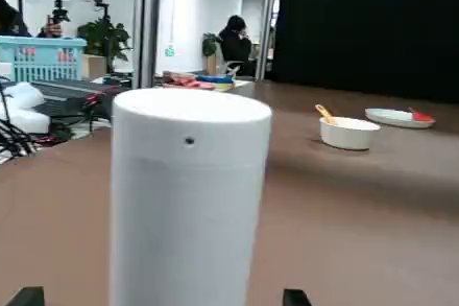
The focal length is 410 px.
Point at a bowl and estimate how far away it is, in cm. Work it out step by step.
Location: (351, 133)
Opposite edges: (320, 130), (373, 136)
Size in the image = sqrt((373 - 320)^2 + (136 - 130)^2) = 53 px
Real size ≈ 10.3 cm
Distance = focal length * real size / size in the image = 410 * 10.3 / 53 = 79.7 cm
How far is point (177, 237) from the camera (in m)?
0.138
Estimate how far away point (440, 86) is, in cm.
167.7
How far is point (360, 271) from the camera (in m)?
0.382
